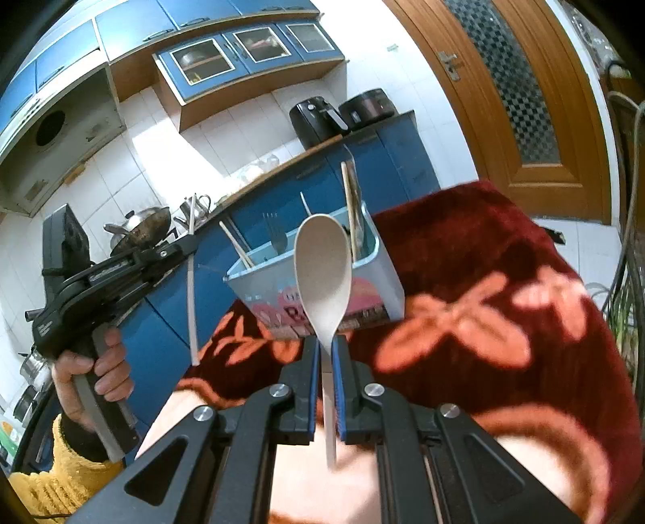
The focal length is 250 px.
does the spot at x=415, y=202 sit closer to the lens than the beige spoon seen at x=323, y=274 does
No
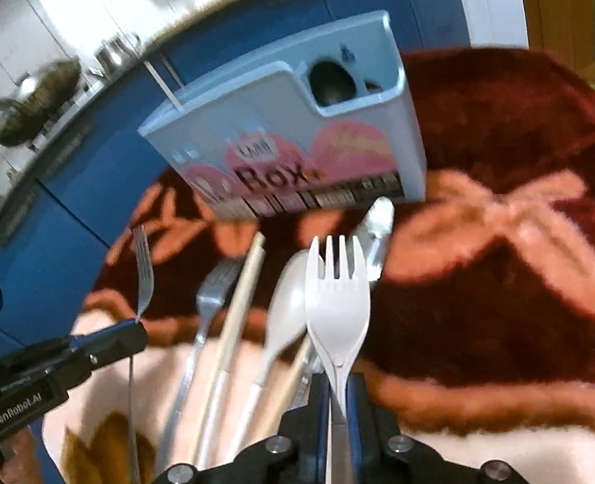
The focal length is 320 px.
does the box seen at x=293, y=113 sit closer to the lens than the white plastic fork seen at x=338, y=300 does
No
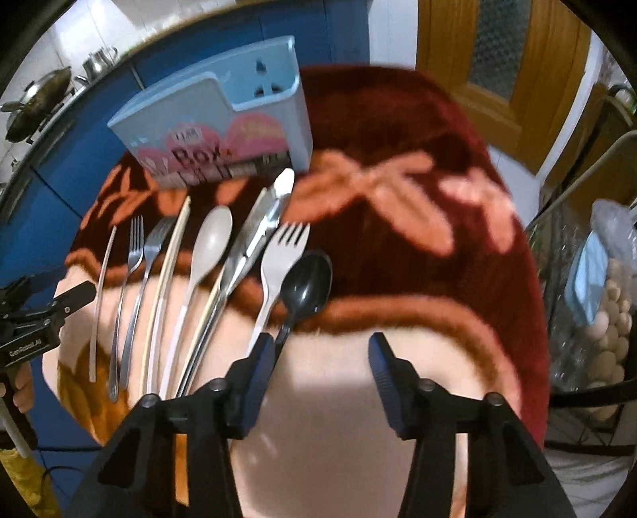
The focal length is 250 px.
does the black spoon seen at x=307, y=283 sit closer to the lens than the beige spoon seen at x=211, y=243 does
Yes
